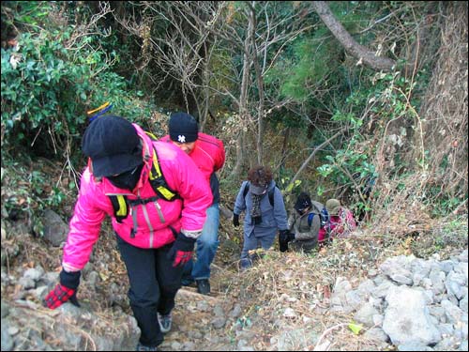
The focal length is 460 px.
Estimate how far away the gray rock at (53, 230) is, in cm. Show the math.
Endpoints: (53, 211), (54, 246)
Real size: about 31.3 cm
Size in pixels = sqrt((54 - 53)^2 + (246 - 211)^2) = 35 px
Distance = focal length * real size / size in pixels = 460 * 31.3 / 35 = 411.4 cm
